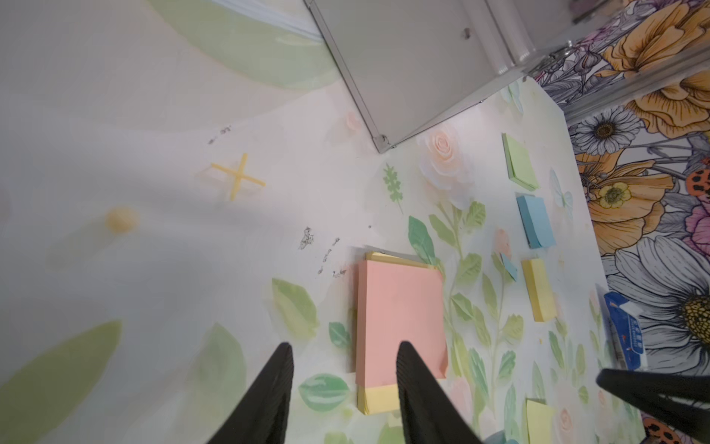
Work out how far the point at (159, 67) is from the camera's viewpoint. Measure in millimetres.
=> 147 millimetres
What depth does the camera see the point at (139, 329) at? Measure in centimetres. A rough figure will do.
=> 12 centimetres
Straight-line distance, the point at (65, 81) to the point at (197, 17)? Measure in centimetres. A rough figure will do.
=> 9 centimetres
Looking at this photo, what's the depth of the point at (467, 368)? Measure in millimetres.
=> 253 millimetres
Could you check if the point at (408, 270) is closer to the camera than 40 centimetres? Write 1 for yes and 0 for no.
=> 1
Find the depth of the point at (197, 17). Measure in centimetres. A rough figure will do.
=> 17 centimetres
